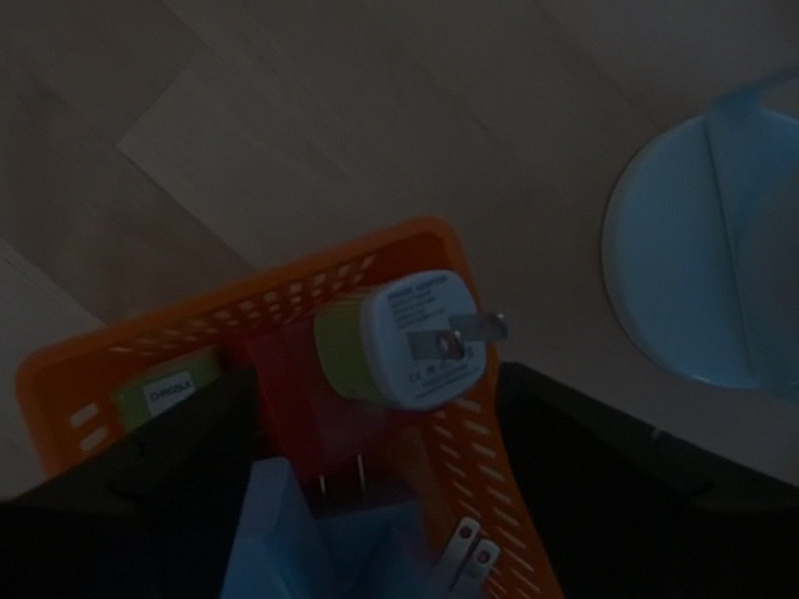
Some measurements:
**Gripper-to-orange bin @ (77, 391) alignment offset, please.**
Left 77 mm / down 17 mm

